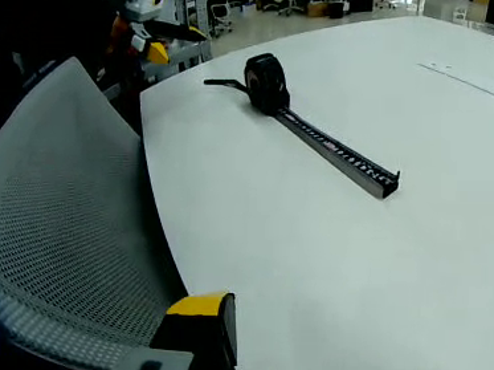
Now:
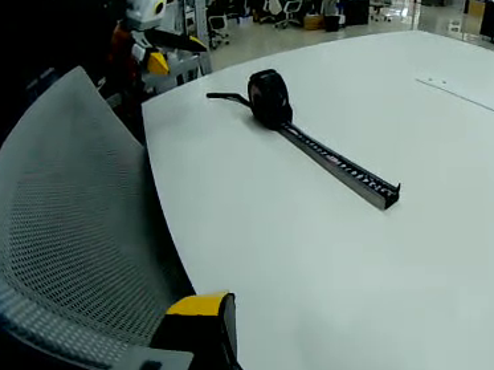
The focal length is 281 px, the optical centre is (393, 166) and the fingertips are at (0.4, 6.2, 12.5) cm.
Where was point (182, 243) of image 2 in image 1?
[174, 240]
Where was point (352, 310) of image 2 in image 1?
[348, 307]
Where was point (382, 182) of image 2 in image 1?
[380, 169]
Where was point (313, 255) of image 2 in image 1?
[307, 247]
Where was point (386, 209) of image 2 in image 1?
[384, 198]
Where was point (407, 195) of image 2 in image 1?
[406, 183]
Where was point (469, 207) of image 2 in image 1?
[473, 197]
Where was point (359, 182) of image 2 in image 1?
[357, 169]
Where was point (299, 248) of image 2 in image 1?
[294, 240]
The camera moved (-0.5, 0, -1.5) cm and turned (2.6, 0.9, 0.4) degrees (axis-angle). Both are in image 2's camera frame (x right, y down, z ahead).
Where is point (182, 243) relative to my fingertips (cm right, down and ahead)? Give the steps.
Match in image 1: (174, 240)
Lens distortion: too large to triangulate
Depth by eye ≈ 23.5 cm
Right of the camera ≈ -23.2 cm
Down from the camera ≈ 8.4 cm
From the fingertips = (right, down, depth) − fingertips = (-23.2, 8.4, 23.5) − (0.4, 6.2, 12.5) = (-23.6, 2.2, 11.0) cm
If I closed now, would that point be between the fingertips? no
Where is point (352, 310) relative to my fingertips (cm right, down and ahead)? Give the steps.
Match in image 1: (348, 307)
Lens distortion: too large to triangulate
Depth by eye ≈ 21.4 cm
Right of the camera ≈ -3.5 cm
Down from the camera ≈ 12.3 cm
From the fingertips = (right, down, depth) − fingertips = (-3.5, 12.3, 21.4) − (0.4, 6.2, 12.5) = (-3.9, 6.1, 8.9) cm
If I closed now, would that point be between the fingertips? no
